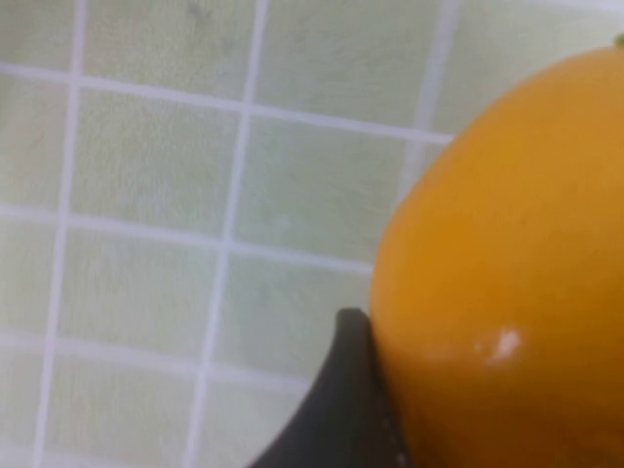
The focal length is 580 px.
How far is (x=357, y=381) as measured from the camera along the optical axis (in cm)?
8.6

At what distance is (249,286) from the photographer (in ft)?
0.567

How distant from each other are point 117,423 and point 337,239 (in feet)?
0.288

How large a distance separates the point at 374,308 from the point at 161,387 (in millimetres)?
97

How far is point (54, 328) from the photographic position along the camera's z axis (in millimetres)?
176

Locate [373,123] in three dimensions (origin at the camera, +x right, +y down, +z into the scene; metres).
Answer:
(0.020, -0.033, 0.165)

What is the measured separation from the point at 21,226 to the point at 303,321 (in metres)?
0.087

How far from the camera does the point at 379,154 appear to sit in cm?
16.6

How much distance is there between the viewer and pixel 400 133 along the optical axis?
16.5 cm

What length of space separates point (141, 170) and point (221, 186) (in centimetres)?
2.3

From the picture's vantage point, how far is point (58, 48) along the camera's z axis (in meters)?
0.166

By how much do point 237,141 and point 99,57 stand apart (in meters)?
0.045

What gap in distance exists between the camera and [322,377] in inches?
3.48

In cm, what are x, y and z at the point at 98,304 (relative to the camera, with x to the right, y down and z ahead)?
(-6.0, 1.9, 17.4)

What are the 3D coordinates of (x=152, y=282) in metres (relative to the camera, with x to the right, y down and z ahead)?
(-0.044, 0.012, 0.171)

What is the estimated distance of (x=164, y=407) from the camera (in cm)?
17.9

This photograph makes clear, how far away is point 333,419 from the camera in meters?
0.076
